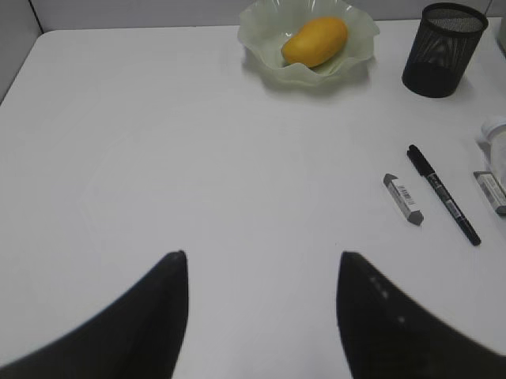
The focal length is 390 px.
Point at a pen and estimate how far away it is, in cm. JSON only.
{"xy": [422, 166], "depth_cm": 46.0}
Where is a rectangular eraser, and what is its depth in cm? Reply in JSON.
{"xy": [406, 204], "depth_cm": 41.3}
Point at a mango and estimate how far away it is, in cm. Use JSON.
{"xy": [322, 37], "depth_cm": 56.2}
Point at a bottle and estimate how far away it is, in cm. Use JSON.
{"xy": [494, 126], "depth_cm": 45.8}
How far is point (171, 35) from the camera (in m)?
0.66
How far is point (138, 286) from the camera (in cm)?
9.5
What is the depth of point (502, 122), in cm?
45.5
